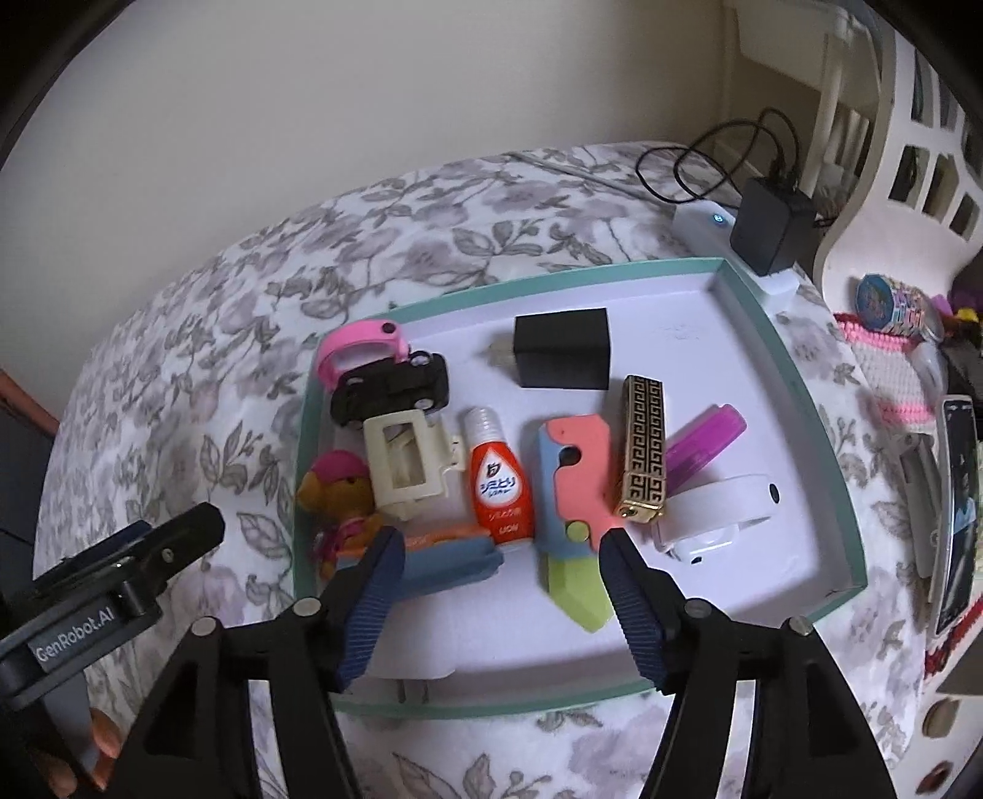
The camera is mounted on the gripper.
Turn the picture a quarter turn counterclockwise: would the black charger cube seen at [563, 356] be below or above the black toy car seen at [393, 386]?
above
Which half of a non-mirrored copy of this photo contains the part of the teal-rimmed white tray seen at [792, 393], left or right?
right
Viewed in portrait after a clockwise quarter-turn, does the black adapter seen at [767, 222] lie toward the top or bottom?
bottom
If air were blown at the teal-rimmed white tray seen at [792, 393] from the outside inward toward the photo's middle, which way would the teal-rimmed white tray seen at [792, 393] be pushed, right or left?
left
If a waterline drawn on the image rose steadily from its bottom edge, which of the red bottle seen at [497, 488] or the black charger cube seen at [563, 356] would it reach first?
the red bottle
